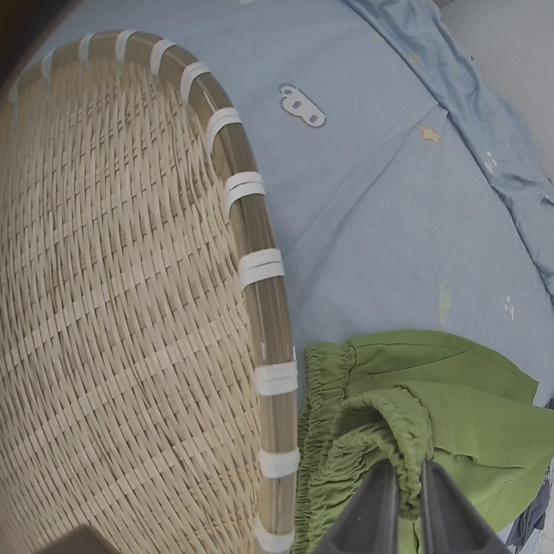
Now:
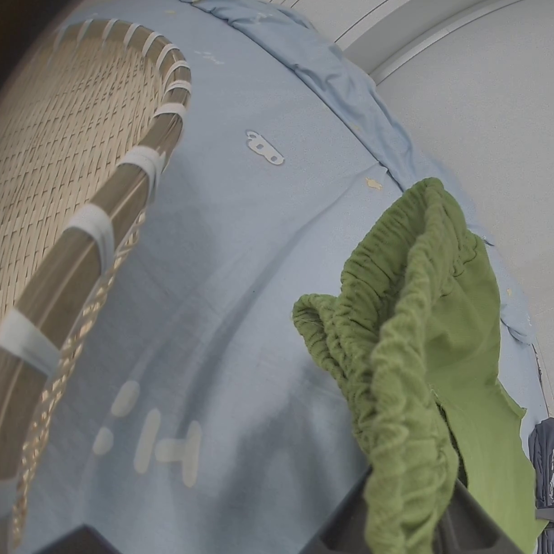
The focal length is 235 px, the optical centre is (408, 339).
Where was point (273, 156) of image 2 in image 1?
[312, 116]
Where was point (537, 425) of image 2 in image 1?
[552, 399]
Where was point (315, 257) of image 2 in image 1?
[357, 245]
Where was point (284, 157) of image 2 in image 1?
[326, 114]
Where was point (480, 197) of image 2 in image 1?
[550, 141]
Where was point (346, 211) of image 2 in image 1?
[395, 177]
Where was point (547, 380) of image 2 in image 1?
out of view
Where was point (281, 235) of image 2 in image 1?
[322, 224]
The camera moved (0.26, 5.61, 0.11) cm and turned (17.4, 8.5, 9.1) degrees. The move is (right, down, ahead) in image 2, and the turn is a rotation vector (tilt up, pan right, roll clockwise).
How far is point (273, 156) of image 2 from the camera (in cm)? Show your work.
Same point in image 1: (312, 116)
Lens distortion: too large to triangulate
Depth ~ 17.1 cm
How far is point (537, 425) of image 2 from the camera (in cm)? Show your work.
Same point in image 1: (552, 399)
Lens distortion: too large to triangulate
Depth ~ 63.2 cm
